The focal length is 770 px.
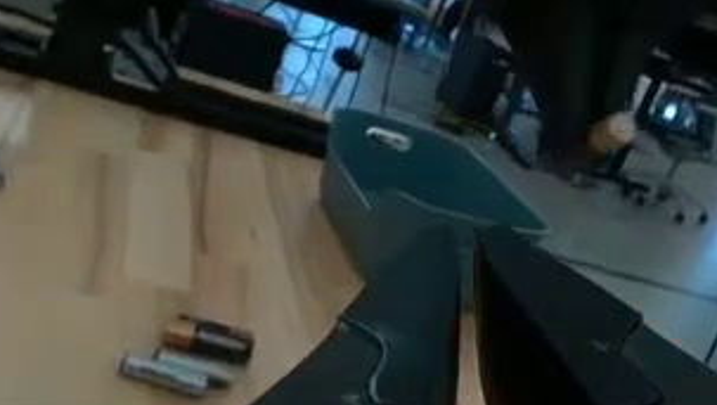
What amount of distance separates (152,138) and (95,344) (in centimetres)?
30.7

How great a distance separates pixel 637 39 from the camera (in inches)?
10.83

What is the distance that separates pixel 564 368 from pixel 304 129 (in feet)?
2.455

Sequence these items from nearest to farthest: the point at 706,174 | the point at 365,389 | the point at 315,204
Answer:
the point at 365,389 → the point at 315,204 → the point at 706,174

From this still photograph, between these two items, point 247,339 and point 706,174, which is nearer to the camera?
point 247,339

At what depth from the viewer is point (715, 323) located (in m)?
3.437

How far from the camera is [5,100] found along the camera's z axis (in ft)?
2.068

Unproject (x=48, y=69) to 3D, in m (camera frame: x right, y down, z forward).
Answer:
(-0.282, -0.121, 0.698)

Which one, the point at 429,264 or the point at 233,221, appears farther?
the point at 233,221

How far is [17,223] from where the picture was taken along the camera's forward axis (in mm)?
471

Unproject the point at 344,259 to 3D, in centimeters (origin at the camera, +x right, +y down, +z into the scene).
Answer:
(-1.0, 4.3, 60.1)

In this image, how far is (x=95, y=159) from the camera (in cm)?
59.3

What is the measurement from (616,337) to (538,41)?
0.227 metres

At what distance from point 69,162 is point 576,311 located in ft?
1.801

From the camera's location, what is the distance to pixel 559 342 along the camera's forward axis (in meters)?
0.070

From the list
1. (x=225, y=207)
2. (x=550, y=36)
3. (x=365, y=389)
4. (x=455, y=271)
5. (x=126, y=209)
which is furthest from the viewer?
(x=225, y=207)

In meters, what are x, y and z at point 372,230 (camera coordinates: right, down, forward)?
(0.011, 0.020, 0.561)

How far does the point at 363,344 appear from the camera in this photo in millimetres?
71

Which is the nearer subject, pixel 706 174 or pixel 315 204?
pixel 315 204

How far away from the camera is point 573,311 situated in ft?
0.252

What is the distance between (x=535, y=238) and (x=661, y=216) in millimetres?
4517

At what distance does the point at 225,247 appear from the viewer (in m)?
0.546

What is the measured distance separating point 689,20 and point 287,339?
0.294 meters
